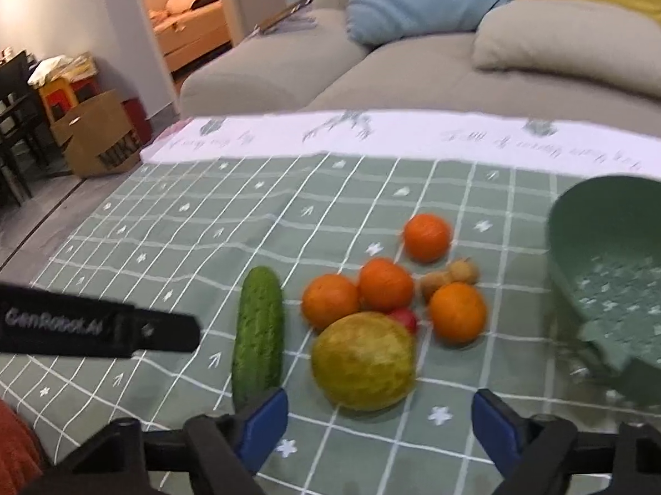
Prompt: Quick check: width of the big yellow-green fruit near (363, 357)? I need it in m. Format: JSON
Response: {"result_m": 0.063}

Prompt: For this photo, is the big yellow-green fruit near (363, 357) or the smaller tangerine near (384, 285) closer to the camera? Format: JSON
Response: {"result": "big yellow-green fruit"}

